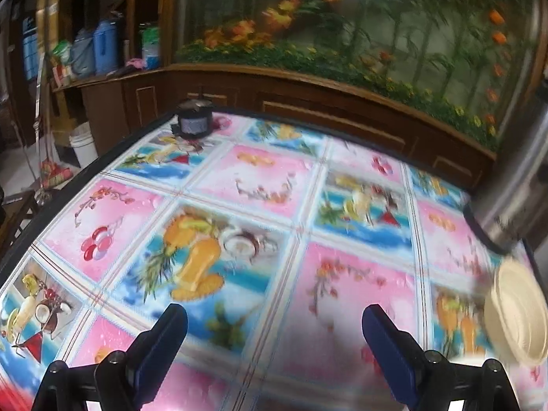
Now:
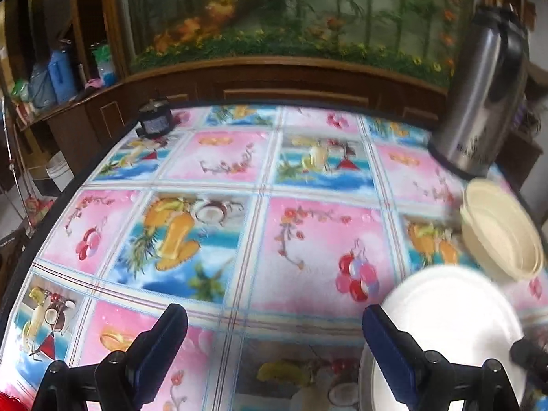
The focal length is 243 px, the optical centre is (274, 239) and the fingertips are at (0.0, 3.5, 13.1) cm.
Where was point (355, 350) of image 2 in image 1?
out of view
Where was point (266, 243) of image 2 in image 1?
[297, 295]
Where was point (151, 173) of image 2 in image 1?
[180, 180]
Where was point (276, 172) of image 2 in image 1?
[317, 212]
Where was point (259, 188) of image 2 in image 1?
[297, 227]
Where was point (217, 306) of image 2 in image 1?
[234, 356]
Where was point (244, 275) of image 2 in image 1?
[268, 328]
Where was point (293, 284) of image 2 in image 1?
[319, 348]
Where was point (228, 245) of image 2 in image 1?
[256, 289]
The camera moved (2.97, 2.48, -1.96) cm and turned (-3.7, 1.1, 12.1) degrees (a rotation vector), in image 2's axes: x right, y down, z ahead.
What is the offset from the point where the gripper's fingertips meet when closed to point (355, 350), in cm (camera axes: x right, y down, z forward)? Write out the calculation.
In image 1: out of view, so can't triangulate
Depth ≈ 15.6 cm
Right of the camera ≈ 5.9 cm
Down from the camera ≈ 8.0 cm
From the fingertips = (right, down, depth) − fingertips = (5.9, 8.0, 15.6) − (0.0, 3.5, 13.1) = (5.9, 4.5, 2.5) cm
Is that point where the fingertips would close? no
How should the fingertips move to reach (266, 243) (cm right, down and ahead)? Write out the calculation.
In image 1: (297, 295)
Lens distortion: small
With the camera's turn undone = (297, 295) rotated by (3.7, -1.1, -12.1) degrees = (302, 273)
Shift in x = 302 − 266 = 36 px
Pixels from centre = 302 − 274 = 28 px
Depth = (focal length × move right − pixels from centre × move ahead) / shift = (243 × 2.97 − 28 × (-1.96)) / 36 = (721.71 − (-54.88)) / 36 = 776.59 / 36 = 21.6 cm
Right of the camera = (x − centre x) × depth / focal length = (266 − 274) × 21.6 / 243 = -0.7 cm
Down from the camera = (y − centre y) × depth / focal length = (243 − 239) × 21.6 / 243 = 0.4 cm
From the fingertips = (right, down, depth) − fingertips = (-0.7, 0.4, 21.6) − (0.0, 3.5, 13.1) = (-0.7, -3.1, 8.5) cm
Is that point where the fingertips would close? no
